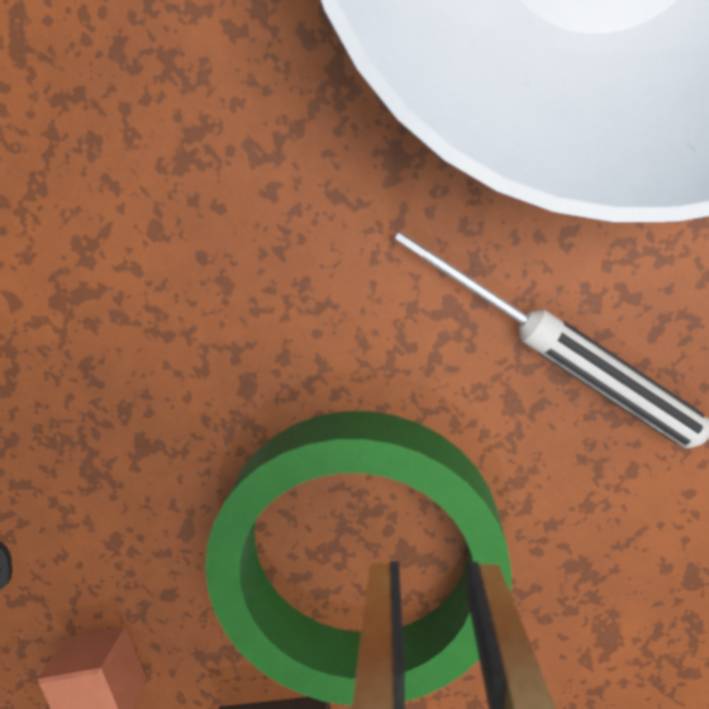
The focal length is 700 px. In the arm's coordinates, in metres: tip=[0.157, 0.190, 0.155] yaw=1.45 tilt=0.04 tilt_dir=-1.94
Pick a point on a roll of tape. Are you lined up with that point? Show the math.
Roll of tape: at (307, 639)
Going straight down, the gripper lands at: (422, 403)
Error right in the image: about -0.040 m
Error up in the image: about -0.084 m
Image right, in the arm's axes = (cos(yaw), sin(yaw)) = (cos(1.45), sin(1.45)) = (0.121, 0.993)
Image up, in the arm's axes = (-sin(yaw), cos(yaw)) = (-0.993, 0.121)
Move = error right * image right + error up * image up = -0.040 * (0.121, 0.993) + (-0.084) * (-0.993, 0.121) = (0.079, -0.050) m
Target = tip + move = (0.157, 0.190) + (0.079, -0.050) = (0.236, 0.140) m
Distance to move = sqrt(0.079^2 + (-0.050)^2) = 0.093 m
Lined up (within 0.02 m)? 0.093 >= 0.02, so no
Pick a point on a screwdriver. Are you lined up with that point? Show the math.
Screwdriver: at (590, 363)
Going straight down, the gripper lands at: (422, 403)
Error right in the image: about 0.050 m
Error up in the image: about 0.018 m
Image right, in the arm's axes = (cos(yaw), sin(yaw)) = (cos(1.45), sin(1.45)) = (0.121, 0.993)
Image up, in the arm's axes = (-sin(yaw), cos(yaw)) = (-0.993, 0.121)
Move = error right * image right + error up * image up = 0.050 * (0.121, 0.993) + 0.018 * (-0.993, 0.121) = (-0.012, 0.052) m
Target = tip + move = (0.157, 0.190) + (-0.012, 0.052) = (0.145, 0.242) m
Distance to move = sqrt((-0.012)^2 + 0.052^2) = 0.053 m
Lined up (within 0.02 m)? 0.053 >= 0.02, so no
